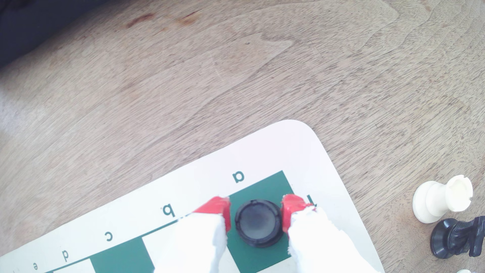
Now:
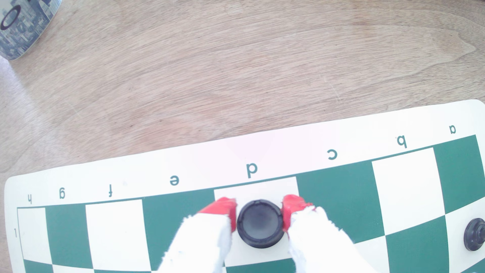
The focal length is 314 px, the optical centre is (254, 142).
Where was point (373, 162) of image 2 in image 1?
[144, 237]
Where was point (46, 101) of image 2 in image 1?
out of view
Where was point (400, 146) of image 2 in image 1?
[168, 216]
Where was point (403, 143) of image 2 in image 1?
[171, 211]
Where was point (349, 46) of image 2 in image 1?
[115, 120]
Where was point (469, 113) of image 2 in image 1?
[269, 144]
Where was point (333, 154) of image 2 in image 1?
[110, 235]
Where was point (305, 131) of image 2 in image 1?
[88, 218]
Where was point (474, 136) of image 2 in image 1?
[279, 173]
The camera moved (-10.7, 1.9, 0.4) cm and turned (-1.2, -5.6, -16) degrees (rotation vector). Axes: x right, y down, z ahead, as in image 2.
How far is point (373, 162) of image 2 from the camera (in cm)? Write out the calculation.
Same point in image 1: (144, 237)
Lens distortion: too large to triangulate
Depth: about 13.9 cm
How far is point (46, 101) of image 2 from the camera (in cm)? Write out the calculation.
Same point in image 1: out of view, so can't triangulate
Depth: about 16.8 cm
